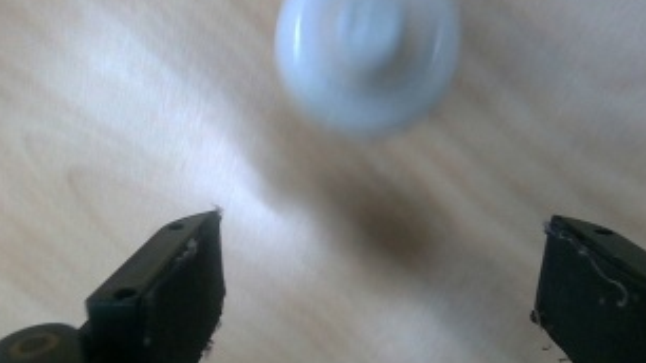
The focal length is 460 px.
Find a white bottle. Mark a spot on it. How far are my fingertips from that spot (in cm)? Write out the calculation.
Where the fingertips would meet: pixel (371, 248), depth ≈ 11.2 cm
White bottle: pixel (368, 26), depth ≈ 12.0 cm
Forward = object depth - fingertip depth = 12.0 - 11.2 = 0.8 cm
Right of the fingertips ≈ 0.0 cm
Down from the fingertips ≈ -5.7 cm
Straight-line distance = sqrt(forward^2 + right^2 + down^2) = sqrt(0.8^2 + 0.0^2 + (-5.7)^2) = 5.8 cm
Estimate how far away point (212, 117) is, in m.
0.129
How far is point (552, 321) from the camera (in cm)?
9.6
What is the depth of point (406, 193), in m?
0.133
